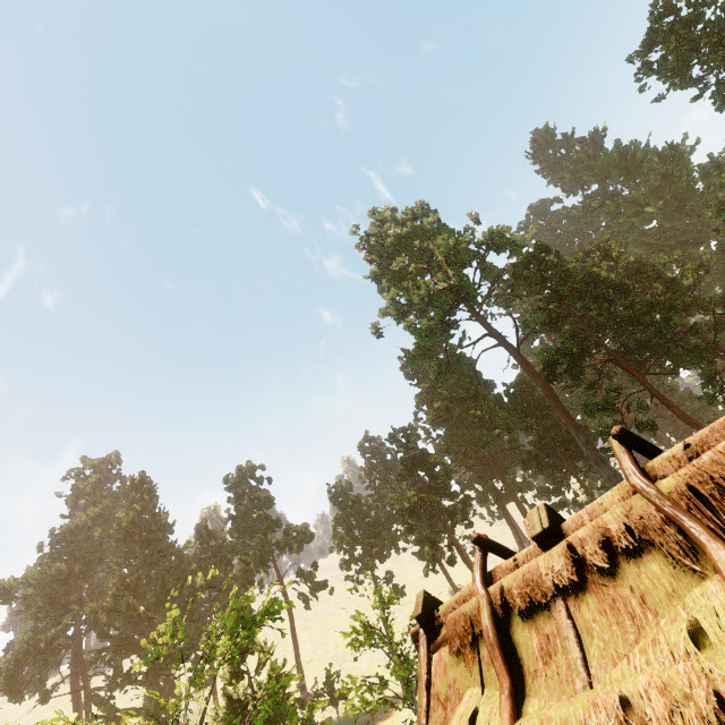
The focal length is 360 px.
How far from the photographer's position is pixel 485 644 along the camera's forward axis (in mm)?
3717

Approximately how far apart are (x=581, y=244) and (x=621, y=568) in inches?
3242

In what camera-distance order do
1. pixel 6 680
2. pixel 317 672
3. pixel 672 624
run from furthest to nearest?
pixel 317 672 > pixel 6 680 > pixel 672 624

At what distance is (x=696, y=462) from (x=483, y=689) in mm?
2819

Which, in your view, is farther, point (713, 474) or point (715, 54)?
point (715, 54)

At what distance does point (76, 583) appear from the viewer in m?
41.9

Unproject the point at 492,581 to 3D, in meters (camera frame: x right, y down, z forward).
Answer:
(1.44, 2.43, 4.02)

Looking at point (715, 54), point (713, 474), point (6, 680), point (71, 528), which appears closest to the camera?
point (713, 474)

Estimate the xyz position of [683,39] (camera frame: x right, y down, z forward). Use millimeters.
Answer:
(28101, -28299, 31719)

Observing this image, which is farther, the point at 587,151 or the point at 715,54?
the point at 587,151

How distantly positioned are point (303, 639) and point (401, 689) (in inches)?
1213

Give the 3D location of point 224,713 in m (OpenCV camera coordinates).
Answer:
(-8.59, 21.88, 22.62)

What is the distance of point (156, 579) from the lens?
126ft

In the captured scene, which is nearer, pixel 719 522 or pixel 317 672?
pixel 719 522

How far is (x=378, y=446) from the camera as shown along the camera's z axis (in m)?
58.7

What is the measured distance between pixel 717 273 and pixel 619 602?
70680 millimetres

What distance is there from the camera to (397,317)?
45.0 meters

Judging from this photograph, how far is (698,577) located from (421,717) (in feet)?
10.4

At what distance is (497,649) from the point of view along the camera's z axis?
3.26 m

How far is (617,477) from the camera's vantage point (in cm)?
3003

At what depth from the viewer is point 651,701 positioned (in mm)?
2186

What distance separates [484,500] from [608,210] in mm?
50714

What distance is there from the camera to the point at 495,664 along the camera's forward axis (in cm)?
321
